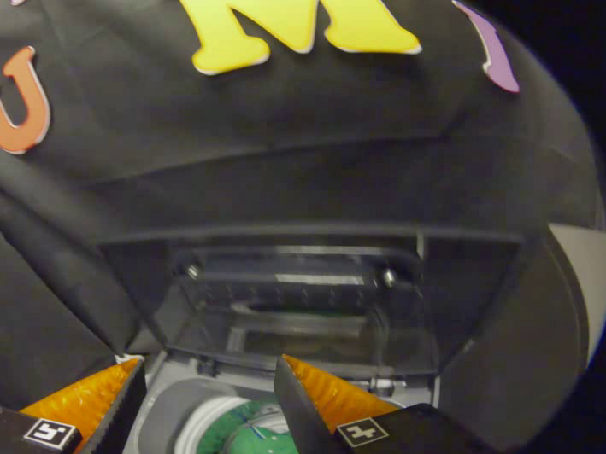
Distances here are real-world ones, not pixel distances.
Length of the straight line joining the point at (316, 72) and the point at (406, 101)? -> Approximately 159 mm.
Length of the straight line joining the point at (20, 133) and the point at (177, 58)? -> Approximately 481 mm.
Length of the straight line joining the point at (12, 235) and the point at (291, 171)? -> Approximately 865 mm.
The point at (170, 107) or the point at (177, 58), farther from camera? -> The point at (170, 107) lies farther out.
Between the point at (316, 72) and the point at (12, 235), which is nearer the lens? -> The point at (316, 72) is nearer.
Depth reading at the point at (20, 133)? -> I'd say 368 mm.
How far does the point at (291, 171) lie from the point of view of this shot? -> Around 492 mm.
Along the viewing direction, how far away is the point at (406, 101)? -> Depth: 402 mm.
